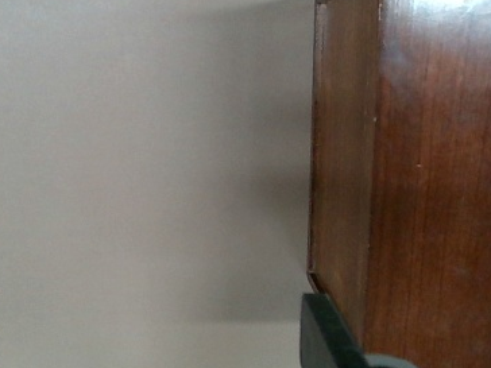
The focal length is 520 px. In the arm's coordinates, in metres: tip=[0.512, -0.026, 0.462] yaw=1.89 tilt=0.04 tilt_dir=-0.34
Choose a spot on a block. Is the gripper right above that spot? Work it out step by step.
Block: at (459, 157)
Spot straight below the gripper: (181, 128)
Gap right in the image ≈ 0.225 m
Gap up in the image ≈ 0.002 m
Image right, in the arm's axes = (cos(yaw), sin(yaw)) = (cos(1.89), sin(1.89)) = (-0.314, 0.949)
Image up, in the arm's axes = (-sin(yaw), cos(yaw)) = (-0.949, -0.314)
Move = gap right × image right + gap up × image up = 0.225 × (-0.314, 0.949) + 0.002 × (-0.949, -0.314) = (-0.073, 0.213) m
Target = tip + move = (0.512, -0.026) + (-0.073, 0.213) = (0.439, 0.187) m
Distance to move = √((-0.073)² + 0.213²) = 0.225 m
Lined up (within 0.02 m)? 0.225 ≥ 0.02, so no
